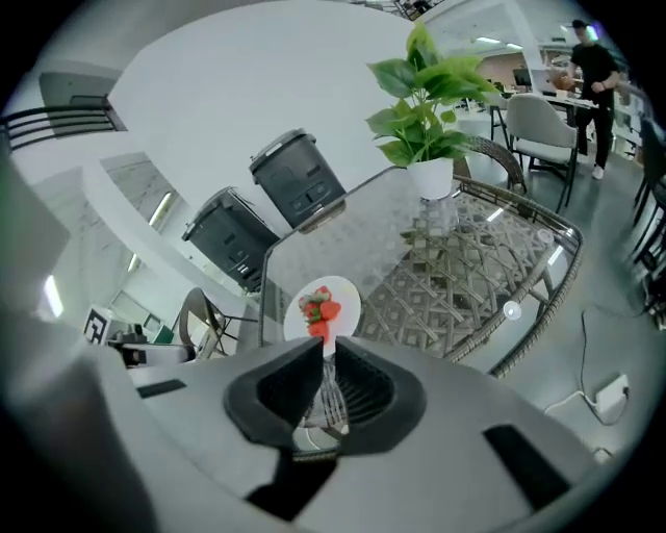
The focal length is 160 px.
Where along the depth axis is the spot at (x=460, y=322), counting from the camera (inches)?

Roughly 6.5 in from the viewpoint.

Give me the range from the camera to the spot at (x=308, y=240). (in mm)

Approximately 507 mm.

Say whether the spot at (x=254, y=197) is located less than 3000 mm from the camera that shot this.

Yes

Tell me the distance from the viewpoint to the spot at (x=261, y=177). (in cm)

It's roughly 110.4 cm from the lens.

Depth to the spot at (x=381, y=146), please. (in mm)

I'd estimate 283 mm.

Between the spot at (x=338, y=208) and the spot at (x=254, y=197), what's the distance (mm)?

Best guess: 1528 mm.

